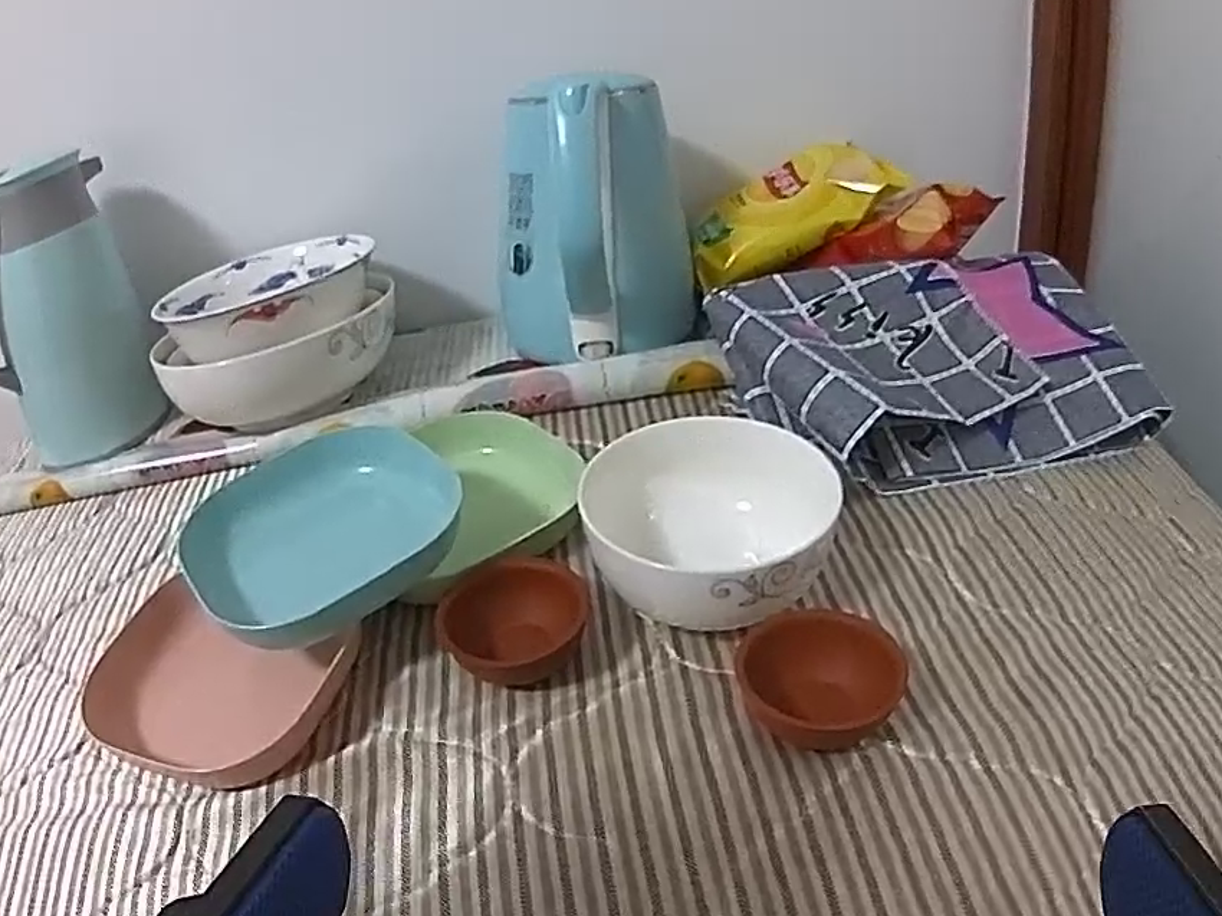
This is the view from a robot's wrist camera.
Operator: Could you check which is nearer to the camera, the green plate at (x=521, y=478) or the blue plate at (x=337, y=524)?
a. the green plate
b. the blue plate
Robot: b.
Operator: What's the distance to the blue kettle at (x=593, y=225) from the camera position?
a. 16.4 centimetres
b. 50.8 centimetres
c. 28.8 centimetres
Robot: b.
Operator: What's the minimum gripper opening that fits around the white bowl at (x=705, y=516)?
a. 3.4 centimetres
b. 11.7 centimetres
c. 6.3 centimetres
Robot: b.
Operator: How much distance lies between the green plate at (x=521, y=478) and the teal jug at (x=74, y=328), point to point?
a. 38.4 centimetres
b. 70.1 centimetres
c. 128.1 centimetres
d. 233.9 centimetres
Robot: a.
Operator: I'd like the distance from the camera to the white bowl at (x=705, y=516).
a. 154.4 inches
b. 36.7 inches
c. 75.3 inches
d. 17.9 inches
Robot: d.
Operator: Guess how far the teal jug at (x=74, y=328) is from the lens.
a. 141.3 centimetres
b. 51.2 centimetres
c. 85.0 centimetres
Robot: b.
